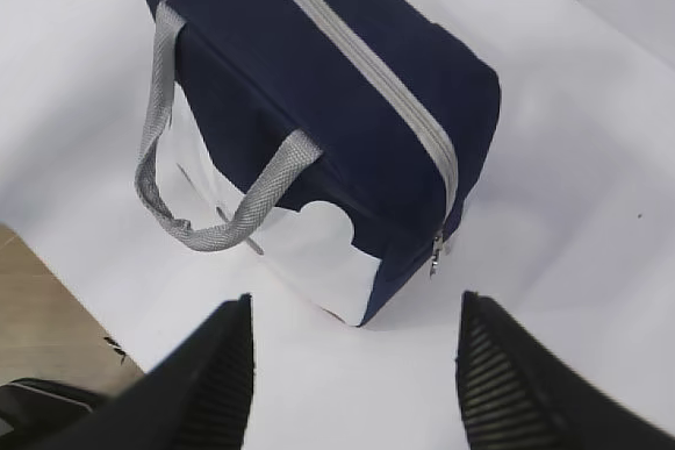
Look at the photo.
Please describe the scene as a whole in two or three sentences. A navy blue bag with a white lower panel, a grey zipper and a grey woven handle rests on a white surface. Two black ridged gripper fingers extend into view from the lower edge. A brown surface and part of a black object are visible at the lower left.
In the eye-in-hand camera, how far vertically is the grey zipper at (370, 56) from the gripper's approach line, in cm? up: 2.2
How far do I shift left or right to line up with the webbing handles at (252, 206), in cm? left: 5.4
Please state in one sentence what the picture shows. The picture shows a navy blue and white bag with a grey strap handle resting on a white surface in front of two dark gripper fingers.
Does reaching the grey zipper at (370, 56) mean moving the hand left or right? right
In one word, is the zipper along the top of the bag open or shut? Shut
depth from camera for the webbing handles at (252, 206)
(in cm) 32.3
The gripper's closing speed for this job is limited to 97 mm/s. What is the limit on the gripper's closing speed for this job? The gripper's closing speed is limited to 97 mm/s.
